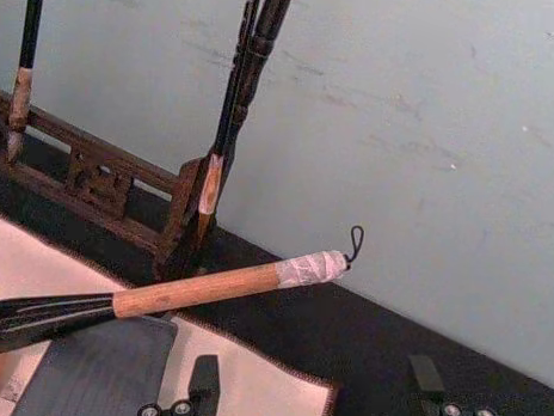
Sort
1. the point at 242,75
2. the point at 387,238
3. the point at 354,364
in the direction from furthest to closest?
the point at 387,238, the point at 354,364, the point at 242,75

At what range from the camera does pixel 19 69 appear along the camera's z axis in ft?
0.99

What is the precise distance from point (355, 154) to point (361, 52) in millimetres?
89

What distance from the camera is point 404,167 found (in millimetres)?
422

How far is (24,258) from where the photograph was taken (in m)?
0.35

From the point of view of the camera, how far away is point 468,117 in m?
0.39

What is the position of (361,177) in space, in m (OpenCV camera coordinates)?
(0.079, -0.028, 0.436)

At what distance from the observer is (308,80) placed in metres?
0.42

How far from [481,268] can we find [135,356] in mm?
322

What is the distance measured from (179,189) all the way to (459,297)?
294mm

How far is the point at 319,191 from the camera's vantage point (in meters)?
0.45

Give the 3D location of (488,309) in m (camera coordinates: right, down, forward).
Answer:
(0.203, 0.097, 0.439)

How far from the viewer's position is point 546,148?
0.38 metres

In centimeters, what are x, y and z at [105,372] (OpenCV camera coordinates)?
(-8.5, 8.2, 23.4)

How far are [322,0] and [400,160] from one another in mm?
152

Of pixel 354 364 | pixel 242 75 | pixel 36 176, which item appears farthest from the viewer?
pixel 354 364

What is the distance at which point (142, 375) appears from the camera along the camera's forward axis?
0.788 feet

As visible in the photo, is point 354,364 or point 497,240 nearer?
point 354,364

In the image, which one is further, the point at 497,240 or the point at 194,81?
the point at 194,81

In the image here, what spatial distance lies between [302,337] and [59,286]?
18.7 centimetres

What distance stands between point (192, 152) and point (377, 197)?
0.623 feet

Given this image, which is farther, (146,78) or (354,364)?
(146,78)

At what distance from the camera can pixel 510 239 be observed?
0.41m
